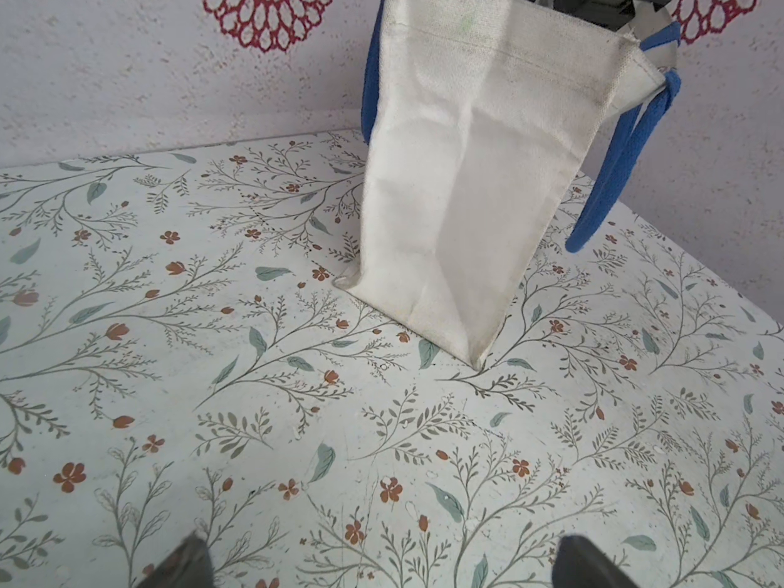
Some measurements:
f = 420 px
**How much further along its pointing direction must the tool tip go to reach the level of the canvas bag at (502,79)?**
21.6 cm

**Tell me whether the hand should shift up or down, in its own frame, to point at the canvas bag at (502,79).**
up

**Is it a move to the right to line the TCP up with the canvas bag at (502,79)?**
yes

